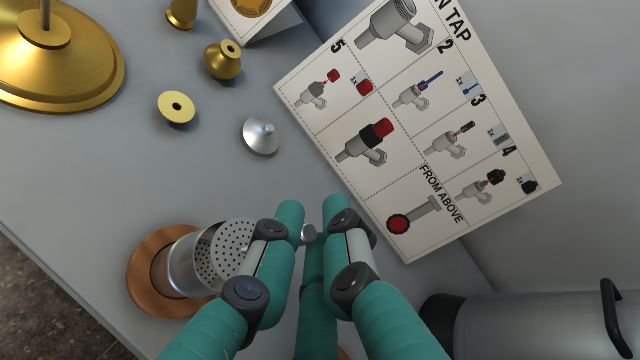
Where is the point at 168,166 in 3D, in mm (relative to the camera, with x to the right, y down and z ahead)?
(-188, -17, 381)

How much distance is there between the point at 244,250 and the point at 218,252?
18 mm

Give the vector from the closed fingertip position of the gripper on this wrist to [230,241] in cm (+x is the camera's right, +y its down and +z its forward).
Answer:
(-6.2, 1.7, 5.6)

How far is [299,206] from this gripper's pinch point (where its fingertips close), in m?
0.015

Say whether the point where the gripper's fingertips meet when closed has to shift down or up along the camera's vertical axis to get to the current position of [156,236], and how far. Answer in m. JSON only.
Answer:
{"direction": "down", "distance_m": 0.034}

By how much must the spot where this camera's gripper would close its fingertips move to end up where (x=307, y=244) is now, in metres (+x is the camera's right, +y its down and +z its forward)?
(-0.004, 0.008, 0.002)

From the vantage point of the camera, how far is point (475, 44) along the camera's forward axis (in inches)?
18.37

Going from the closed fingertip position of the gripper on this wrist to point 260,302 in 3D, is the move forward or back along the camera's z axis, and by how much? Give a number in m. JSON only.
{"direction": "back", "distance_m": 0.074}

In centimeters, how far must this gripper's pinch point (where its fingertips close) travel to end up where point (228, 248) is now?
8.5

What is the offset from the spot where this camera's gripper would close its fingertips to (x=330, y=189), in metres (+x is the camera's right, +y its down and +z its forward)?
(0.021, -0.010, 0.380)

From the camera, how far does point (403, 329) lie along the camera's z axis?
0.219 feet

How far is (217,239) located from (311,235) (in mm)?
83

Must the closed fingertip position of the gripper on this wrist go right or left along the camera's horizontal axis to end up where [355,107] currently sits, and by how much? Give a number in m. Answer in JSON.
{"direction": "right", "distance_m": 0.062}

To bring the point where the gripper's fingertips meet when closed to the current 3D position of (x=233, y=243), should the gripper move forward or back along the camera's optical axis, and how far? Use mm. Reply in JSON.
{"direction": "forward", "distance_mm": 57}

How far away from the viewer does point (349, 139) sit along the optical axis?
0.538 metres

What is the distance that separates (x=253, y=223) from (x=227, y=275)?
4.2 centimetres

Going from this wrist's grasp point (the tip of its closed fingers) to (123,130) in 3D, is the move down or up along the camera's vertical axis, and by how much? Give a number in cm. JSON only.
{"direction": "up", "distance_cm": 8.5}

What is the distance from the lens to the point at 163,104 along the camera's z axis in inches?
14.88

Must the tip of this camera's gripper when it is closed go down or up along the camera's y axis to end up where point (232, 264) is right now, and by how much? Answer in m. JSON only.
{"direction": "down", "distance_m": 0.033}

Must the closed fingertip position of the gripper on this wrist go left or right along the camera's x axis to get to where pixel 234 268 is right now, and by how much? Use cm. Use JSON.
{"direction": "left", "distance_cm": 5.8}
